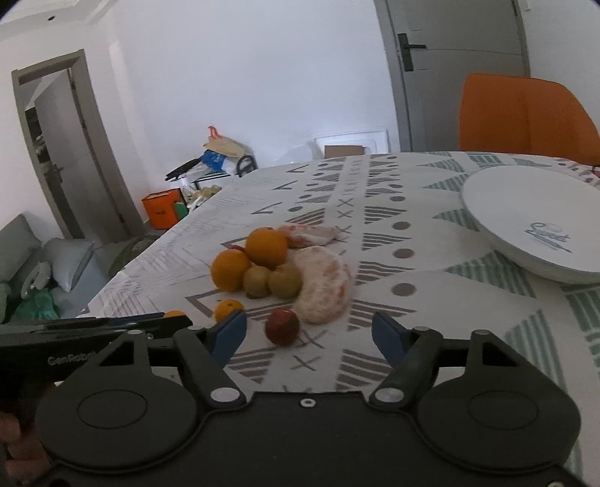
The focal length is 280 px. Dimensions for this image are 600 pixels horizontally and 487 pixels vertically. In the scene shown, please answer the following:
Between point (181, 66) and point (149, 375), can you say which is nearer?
point (149, 375)

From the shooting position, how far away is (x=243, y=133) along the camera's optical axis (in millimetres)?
1858

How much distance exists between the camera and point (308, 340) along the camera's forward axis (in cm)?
19.0

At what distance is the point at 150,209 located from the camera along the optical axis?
2.37m

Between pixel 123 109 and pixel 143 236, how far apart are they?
1291 millimetres

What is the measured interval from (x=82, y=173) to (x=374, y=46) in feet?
9.27

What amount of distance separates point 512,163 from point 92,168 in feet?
10.14

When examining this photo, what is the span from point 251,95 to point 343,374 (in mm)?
1925

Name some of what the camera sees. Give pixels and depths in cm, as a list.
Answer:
- red fruit (282, 326): 18.3 cm
- white bowl (525, 225): 22.6 cm

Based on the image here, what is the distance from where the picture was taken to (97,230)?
8.064 ft

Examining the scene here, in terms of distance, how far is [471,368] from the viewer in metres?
0.06

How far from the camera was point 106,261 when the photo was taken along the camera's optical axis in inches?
86.77

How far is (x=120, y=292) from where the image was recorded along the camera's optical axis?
0.962 feet

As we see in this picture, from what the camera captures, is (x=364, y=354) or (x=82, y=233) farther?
(x=82, y=233)

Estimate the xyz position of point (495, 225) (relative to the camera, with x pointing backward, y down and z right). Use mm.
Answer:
(-227, -22, 181)

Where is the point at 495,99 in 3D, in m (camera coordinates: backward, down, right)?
(-0.540, -0.392, 0.493)

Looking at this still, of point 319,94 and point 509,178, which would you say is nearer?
point 509,178

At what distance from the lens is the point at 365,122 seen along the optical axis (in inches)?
61.83
